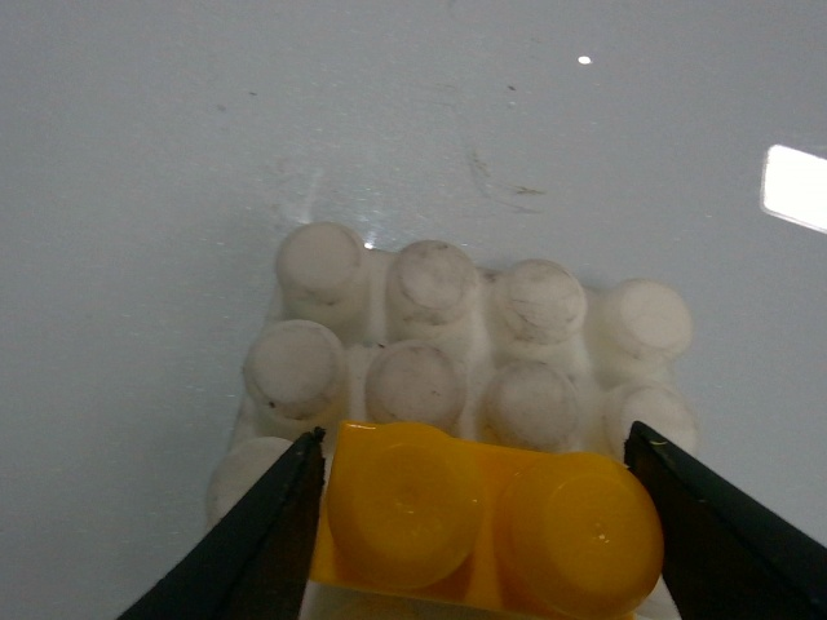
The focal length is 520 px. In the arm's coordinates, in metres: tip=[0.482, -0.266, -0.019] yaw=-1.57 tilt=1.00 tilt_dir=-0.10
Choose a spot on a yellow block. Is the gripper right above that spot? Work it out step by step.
Yellow block: at (485, 517)
Spot straight below the gripper: (411, 474)
Error right in the picture ~ 0.003 m
Error up in the picture ~ -0.018 m
Picture right, in the arm's axes = (cos(yaw), sin(yaw)) = (cos(-1.57), sin(-1.57)) = (0.001, -1.000)
Picture up, in the arm's axes = (-sin(yaw), cos(yaw)) = (1.000, 0.001)
Move = error right * picture right + error up * picture up = 0.003 * (0.001, -1.000) + (-0.018) * (1.000, 0.001) = (-0.018, -0.003) m
Target = tip + move = (0.482, -0.266) + (-0.018, -0.003) = (0.464, -0.269) m
Length of the move = sqrt((-0.018)**2 + (-0.003)**2) = 0.018 m
Lined up (within 0.02 m)? 0.018 < 0.02, so yes
